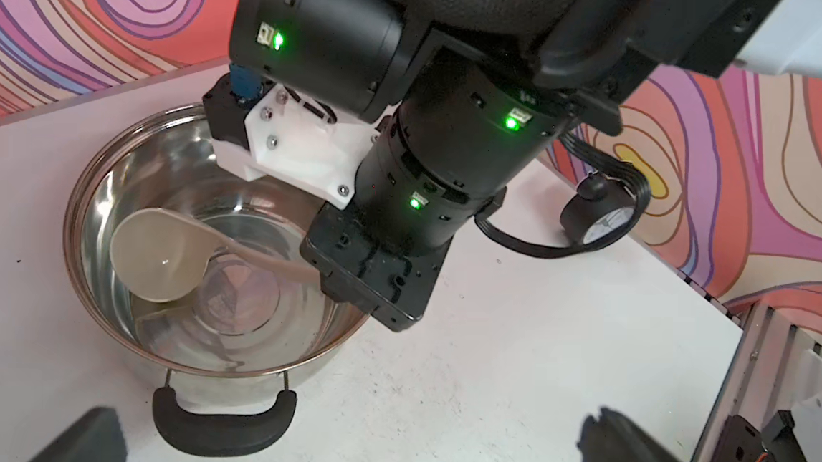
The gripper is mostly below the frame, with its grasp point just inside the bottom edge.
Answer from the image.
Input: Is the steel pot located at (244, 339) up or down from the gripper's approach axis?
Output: down
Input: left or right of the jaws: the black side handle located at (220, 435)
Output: left
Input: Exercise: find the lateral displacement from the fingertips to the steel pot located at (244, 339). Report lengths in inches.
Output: 4.0 inches to the left
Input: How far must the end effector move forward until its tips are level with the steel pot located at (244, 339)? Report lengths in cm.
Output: 26.5 centimeters
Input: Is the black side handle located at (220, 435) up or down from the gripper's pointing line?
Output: down
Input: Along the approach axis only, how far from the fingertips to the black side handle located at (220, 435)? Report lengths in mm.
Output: 121 millimeters
